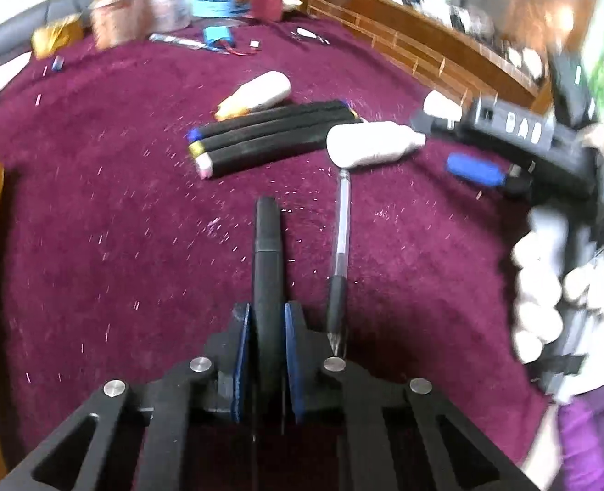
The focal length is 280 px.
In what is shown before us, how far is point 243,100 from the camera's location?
0.194 m

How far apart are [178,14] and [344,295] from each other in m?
0.463

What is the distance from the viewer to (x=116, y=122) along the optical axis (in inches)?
7.13

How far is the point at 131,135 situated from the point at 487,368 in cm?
29.9

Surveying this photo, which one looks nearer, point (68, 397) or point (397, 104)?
point (68, 397)

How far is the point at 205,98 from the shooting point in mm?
218

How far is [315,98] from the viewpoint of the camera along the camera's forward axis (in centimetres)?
25.3

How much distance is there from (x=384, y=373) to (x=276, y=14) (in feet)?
1.795

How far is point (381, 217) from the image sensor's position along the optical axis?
18.3 cm

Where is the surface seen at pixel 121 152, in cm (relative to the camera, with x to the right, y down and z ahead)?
(-12.8, -6.7, 16.4)

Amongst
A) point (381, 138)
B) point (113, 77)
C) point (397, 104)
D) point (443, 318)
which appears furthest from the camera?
point (397, 104)

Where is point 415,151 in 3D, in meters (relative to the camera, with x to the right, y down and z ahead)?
(0.109, -0.087, 0.241)

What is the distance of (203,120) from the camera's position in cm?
20.0

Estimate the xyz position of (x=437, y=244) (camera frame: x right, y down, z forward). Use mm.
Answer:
(95, 0, 183)

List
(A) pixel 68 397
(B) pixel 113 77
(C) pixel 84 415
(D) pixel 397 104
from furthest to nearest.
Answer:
(D) pixel 397 104, (B) pixel 113 77, (A) pixel 68 397, (C) pixel 84 415

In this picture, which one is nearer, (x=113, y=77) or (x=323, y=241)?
(x=323, y=241)

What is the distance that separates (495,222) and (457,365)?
0.489 feet

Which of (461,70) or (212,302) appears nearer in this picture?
(212,302)

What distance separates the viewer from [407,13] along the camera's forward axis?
0.663 metres

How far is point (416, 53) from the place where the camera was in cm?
73.8

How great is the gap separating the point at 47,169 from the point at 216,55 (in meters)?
0.240

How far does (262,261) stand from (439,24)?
0.965m

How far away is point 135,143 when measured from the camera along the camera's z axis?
0.565 feet
